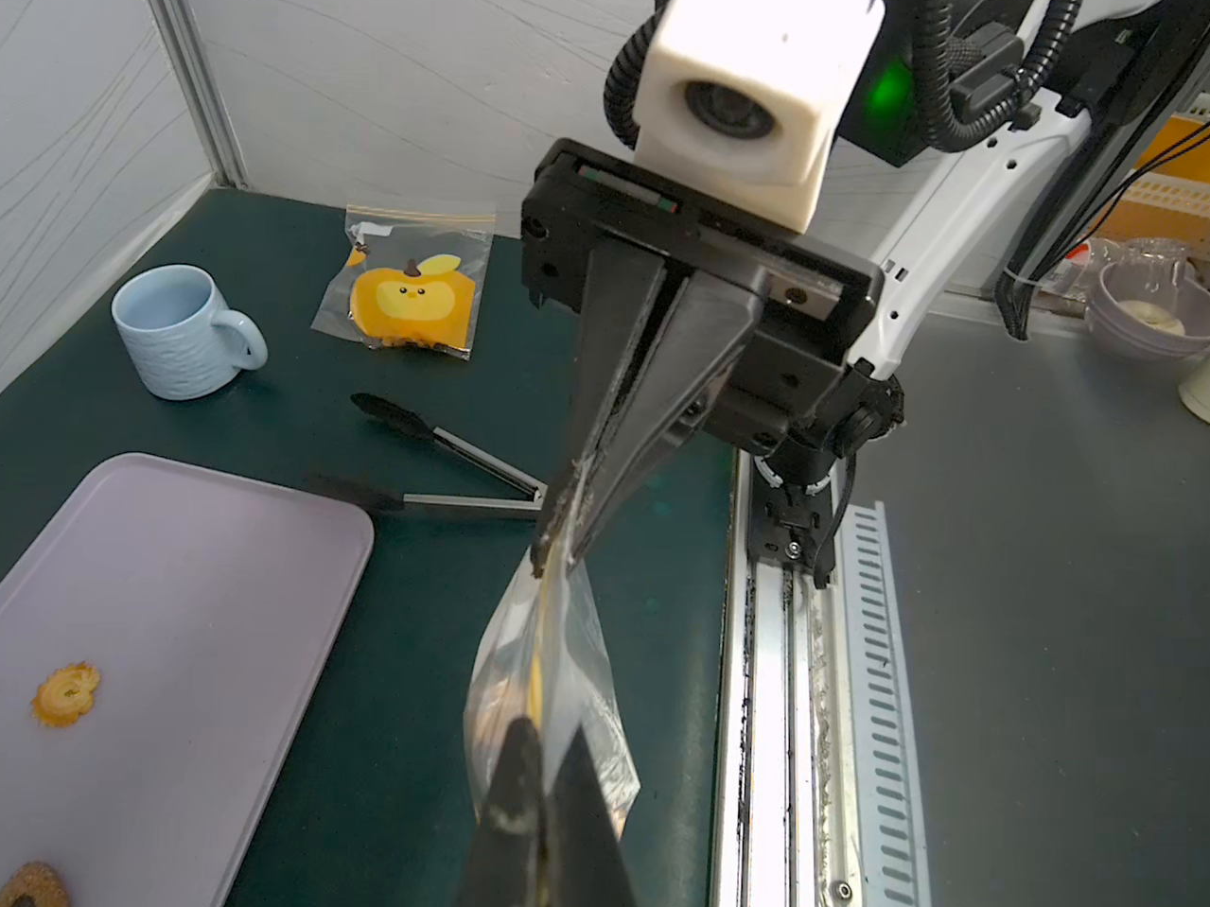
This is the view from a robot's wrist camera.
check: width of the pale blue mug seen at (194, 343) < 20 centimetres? Yes
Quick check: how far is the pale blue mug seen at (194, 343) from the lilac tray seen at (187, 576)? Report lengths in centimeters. 20.3
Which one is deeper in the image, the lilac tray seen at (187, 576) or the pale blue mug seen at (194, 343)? pale blue mug
